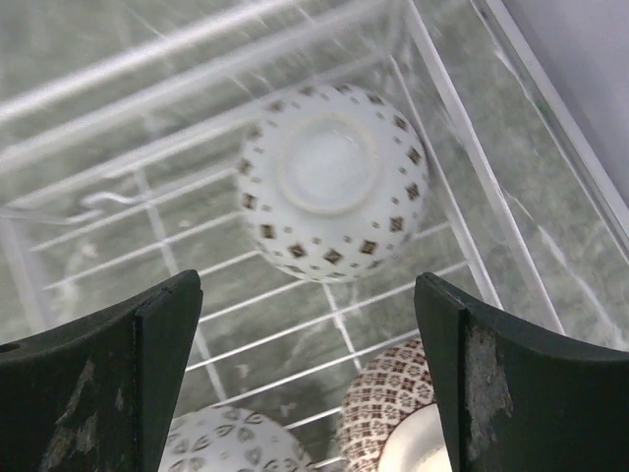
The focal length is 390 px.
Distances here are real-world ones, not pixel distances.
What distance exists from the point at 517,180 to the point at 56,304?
0.354 m

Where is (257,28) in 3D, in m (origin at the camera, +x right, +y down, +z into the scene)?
(-0.049, -0.155, 0.291)

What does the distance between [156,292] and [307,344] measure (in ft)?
0.583

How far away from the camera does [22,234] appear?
0.296 m

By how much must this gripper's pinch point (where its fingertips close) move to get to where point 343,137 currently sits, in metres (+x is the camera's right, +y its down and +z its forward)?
(0.013, -0.063, 0.035)

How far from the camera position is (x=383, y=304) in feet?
0.900

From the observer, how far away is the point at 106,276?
29.0cm

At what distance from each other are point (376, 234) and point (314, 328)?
11.3 centimetres

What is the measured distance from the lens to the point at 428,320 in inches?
5.24

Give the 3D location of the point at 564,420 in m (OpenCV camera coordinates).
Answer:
(0.040, 0.031, 0.063)

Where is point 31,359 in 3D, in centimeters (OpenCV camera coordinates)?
(-4.6, 2.0, 6.1)

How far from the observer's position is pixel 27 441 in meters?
0.062

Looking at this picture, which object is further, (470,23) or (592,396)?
(470,23)

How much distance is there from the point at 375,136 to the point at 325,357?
163 millimetres

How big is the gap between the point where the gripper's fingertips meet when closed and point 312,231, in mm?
43

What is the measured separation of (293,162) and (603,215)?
0.751ft

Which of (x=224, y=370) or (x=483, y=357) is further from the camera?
(x=224, y=370)

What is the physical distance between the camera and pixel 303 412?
0.274 m

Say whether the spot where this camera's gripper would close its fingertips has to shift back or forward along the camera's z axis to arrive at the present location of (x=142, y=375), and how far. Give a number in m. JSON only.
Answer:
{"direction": "back", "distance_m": 0.053}

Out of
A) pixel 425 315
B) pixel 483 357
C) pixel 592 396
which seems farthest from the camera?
pixel 425 315

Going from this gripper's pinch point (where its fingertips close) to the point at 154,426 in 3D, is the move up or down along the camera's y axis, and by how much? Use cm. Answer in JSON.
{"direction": "down", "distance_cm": 3.6}

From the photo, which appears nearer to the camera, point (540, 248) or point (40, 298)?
point (540, 248)

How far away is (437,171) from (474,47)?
98 mm

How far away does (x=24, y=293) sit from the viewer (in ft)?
0.962

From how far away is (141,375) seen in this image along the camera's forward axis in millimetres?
97

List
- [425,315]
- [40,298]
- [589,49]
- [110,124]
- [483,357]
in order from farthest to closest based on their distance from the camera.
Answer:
1. [40,298]
2. [589,49]
3. [110,124]
4. [425,315]
5. [483,357]

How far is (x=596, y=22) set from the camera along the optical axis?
0.816 ft
